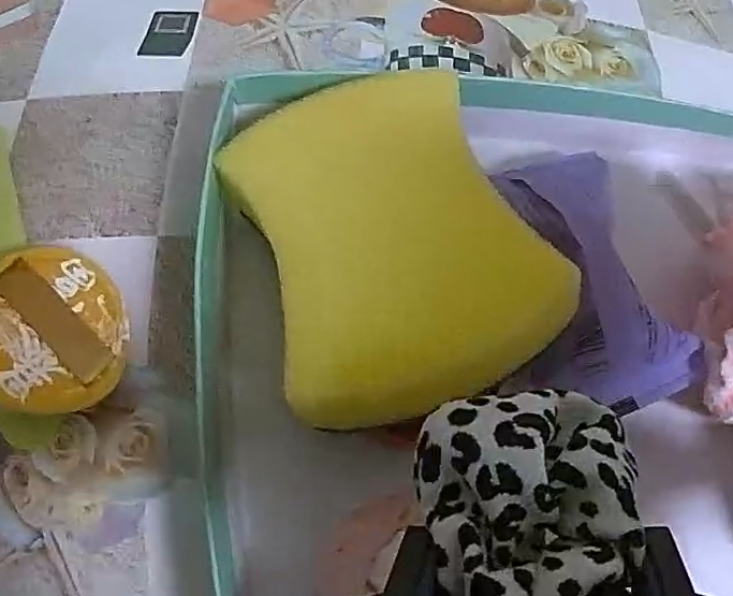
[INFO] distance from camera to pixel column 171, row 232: 212mm
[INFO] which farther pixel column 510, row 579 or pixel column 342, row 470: Pixel column 342, row 470
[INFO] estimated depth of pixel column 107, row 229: 211mm
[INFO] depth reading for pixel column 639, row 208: 235mm
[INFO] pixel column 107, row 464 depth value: 183mm
